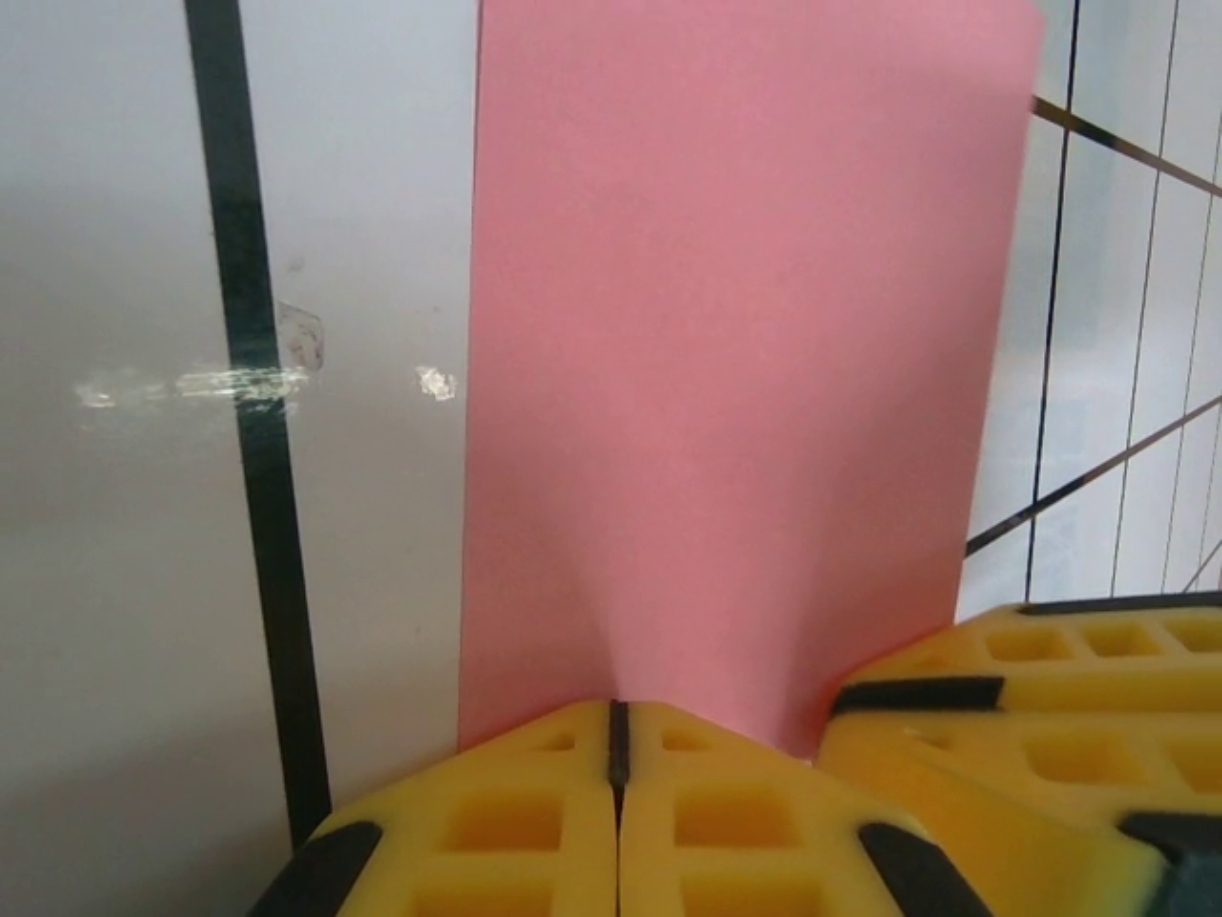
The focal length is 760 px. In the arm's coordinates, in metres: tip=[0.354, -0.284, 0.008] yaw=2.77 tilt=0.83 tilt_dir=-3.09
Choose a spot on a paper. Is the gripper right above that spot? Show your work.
Paper: pixel (745, 344)
Where the gripper would land: (600, 728)
Error right in the image ≈ 0.027 m
Error up in the image ≈ 0.048 m
Image right, in the arm's axes = (cos(yaw), sin(yaw)) = (cos(2.77), sin(2.77)) = (-0.932, 0.363)
Image up, in the arm's axes = (-sin(yaw), cos(yaw)) = (-0.363, -0.932)
Move = error right × image right + error up × image up = 0.027 × (-0.932, 0.363) + 0.048 × (-0.363, -0.932) = (-0.043, -0.035) m
New position = tip + move = (0.354, -0.284) + (-0.043, -0.035) = (0.311, -0.319) m
Distance to move = √((-0.043)² + (-0.035)²) = 0.055 m
Lined up (within 0.02 m)? 0.055 ≥ 0.02, so no
